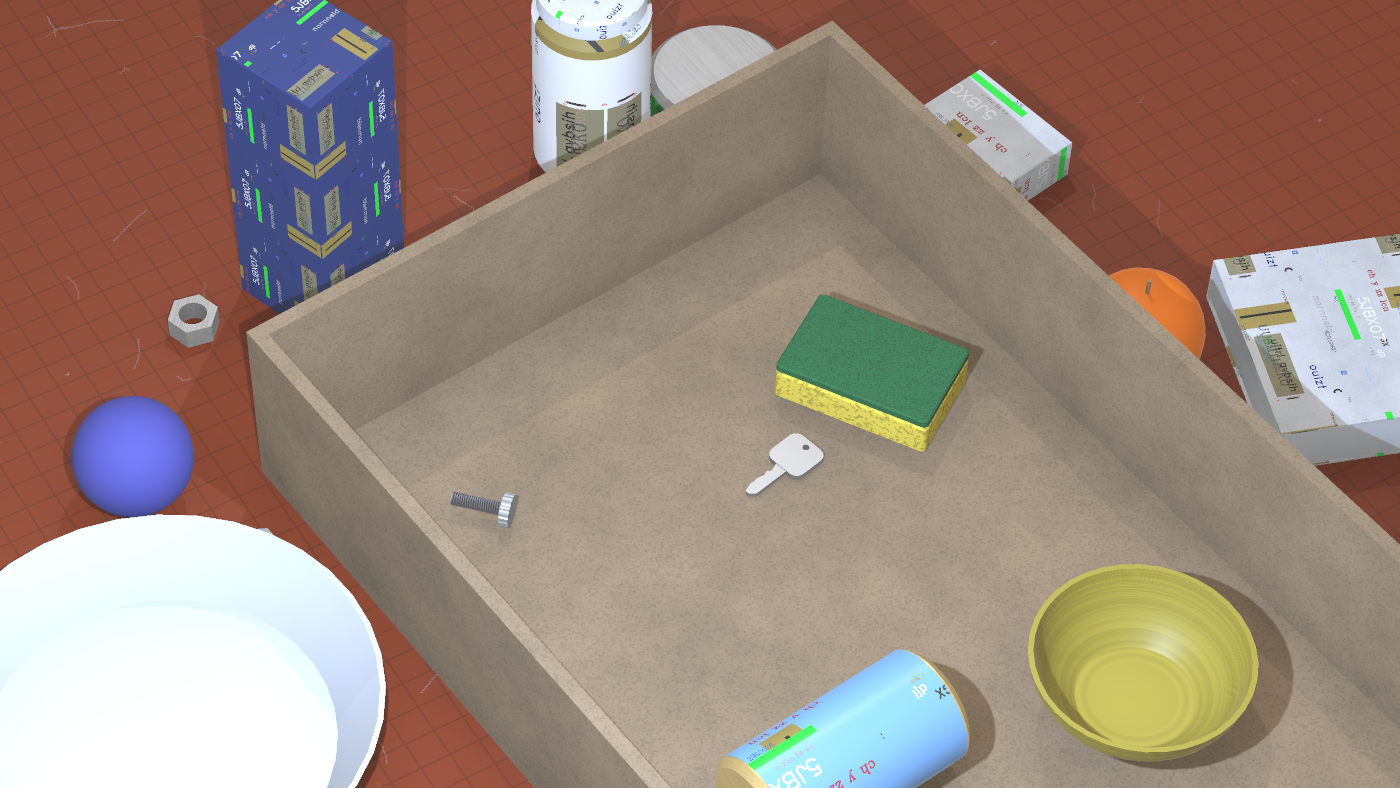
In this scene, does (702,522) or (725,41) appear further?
(725,41)

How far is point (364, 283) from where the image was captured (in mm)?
2014

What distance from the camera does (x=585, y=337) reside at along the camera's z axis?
2.146m

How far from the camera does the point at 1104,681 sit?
199.6 cm

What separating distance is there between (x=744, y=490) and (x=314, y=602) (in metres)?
0.253

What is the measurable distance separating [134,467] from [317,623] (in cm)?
13.2

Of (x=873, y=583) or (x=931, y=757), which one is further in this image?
(x=873, y=583)

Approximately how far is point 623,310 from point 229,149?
9.84 inches

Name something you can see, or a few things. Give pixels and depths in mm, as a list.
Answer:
- key [788, 462]: 2087 mm
- bolt [489, 506]: 2052 mm

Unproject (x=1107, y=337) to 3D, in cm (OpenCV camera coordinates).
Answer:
(22.3, -3.1, 204.4)

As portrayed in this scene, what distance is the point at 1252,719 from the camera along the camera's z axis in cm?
198.8

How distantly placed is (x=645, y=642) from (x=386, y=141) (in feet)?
1.038

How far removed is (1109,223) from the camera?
221.6 cm

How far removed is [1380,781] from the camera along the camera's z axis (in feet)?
6.445

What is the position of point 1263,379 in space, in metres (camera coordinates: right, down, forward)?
(0.317, -0.008, 2.098)

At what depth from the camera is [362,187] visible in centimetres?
207.7

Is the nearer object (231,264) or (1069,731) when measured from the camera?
(1069,731)

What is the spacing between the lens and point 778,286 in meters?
2.175
